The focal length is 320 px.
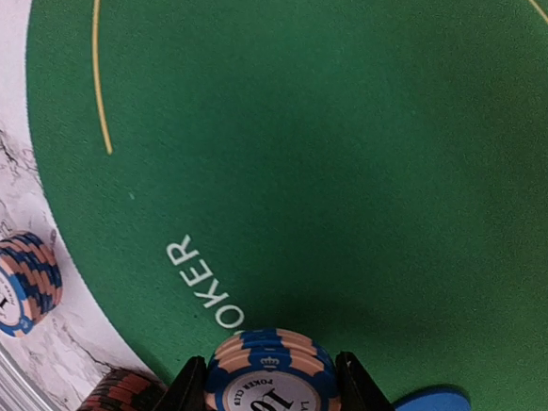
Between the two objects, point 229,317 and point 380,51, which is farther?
point 229,317

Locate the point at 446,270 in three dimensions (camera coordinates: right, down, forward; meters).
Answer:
(0.060, 0.022, 0.100)

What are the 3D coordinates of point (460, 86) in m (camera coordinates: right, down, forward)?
(0.060, -0.038, 0.088)

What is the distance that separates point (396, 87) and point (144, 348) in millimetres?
133

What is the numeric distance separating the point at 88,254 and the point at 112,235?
0.015 metres

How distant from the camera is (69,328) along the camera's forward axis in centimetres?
12.2

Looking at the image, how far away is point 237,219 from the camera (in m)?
0.102

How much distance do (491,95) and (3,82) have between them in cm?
19.2

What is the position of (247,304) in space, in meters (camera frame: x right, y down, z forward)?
(-0.009, 0.034, 0.108)

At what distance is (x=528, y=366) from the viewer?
107 millimetres

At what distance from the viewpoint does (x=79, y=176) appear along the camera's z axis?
10.4 cm

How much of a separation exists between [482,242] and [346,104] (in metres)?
0.067

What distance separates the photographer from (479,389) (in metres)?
0.110

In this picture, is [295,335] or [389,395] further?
[389,395]

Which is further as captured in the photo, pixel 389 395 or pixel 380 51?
pixel 389 395

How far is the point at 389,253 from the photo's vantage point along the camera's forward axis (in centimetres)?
10.1

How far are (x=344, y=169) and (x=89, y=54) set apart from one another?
0.097 metres

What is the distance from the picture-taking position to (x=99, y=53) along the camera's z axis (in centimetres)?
9.4

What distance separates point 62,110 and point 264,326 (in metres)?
0.109

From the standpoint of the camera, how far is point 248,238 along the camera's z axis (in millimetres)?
103

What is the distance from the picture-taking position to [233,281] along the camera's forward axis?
4.20 inches
